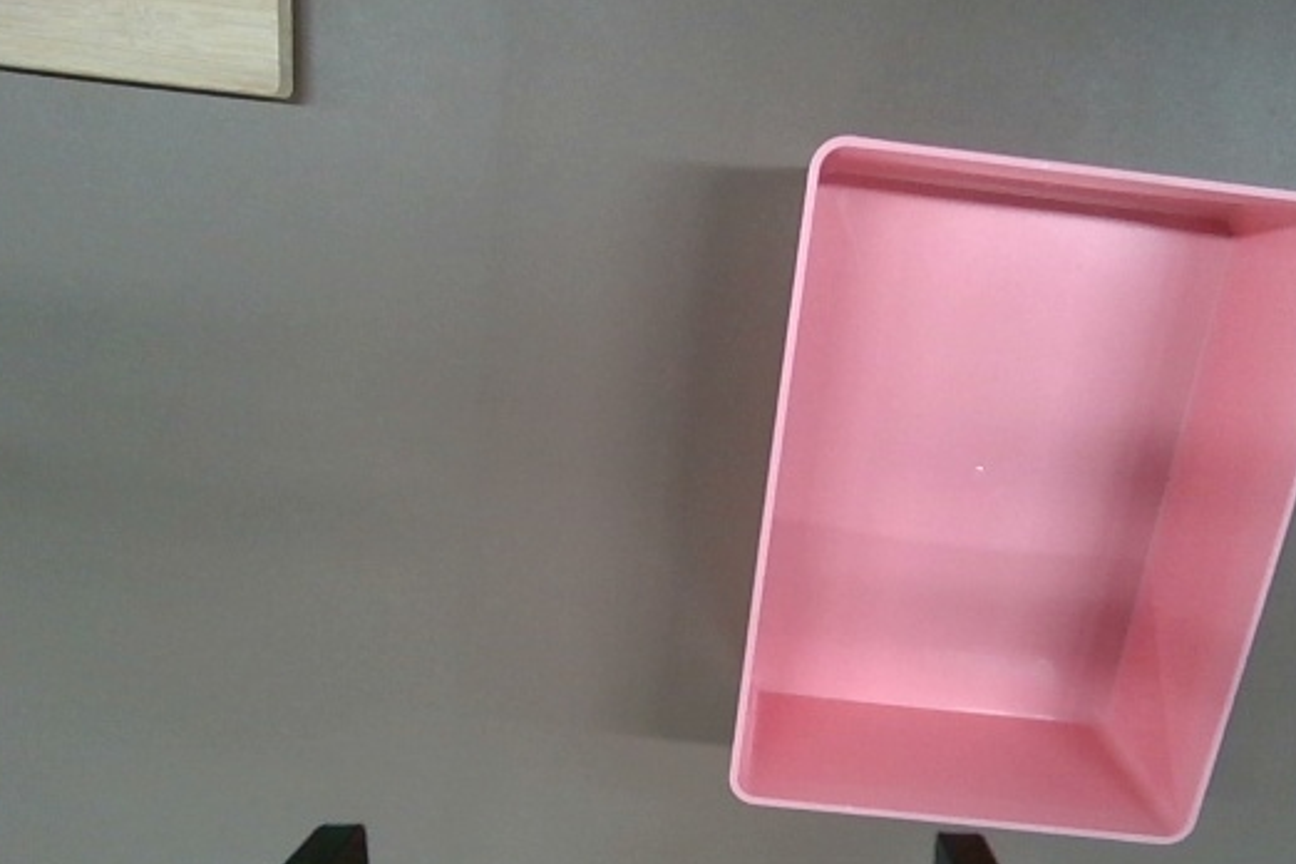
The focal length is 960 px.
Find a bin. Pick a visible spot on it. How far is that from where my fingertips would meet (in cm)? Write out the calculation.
Where the fingertips would meet: at (660, 850), depth ≈ 16.4 cm
Bin: at (780, 621), depth ≈ 56.2 cm
Ahead = object depth - fingertip depth = 56.2 - 16.4 = 39.8 cm
Right of the fingertips ≈ 4.4 cm
Down from the fingertips ≈ 1.1 cm
Straight-line distance = sqrt(ahead^2 + right^2 + down^2) = sqrt(39.8^2 + 4.4^2 + 1.1^2) = 40.1 cm
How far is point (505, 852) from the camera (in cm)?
61.4
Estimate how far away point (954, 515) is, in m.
0.541
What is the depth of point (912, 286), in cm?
50.3
